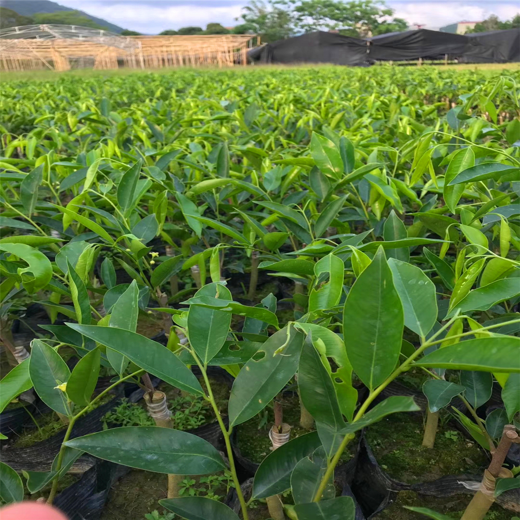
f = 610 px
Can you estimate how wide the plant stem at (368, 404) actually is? 0.4 centimeters.
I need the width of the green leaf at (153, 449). 3.2 centimeters.
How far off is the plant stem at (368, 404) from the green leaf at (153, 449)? 16.4 centimeters.
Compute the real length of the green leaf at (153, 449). 11.9 centimeters.
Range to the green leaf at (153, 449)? 45.9 centimeters.
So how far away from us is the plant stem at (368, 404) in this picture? 44.2 centimeters.
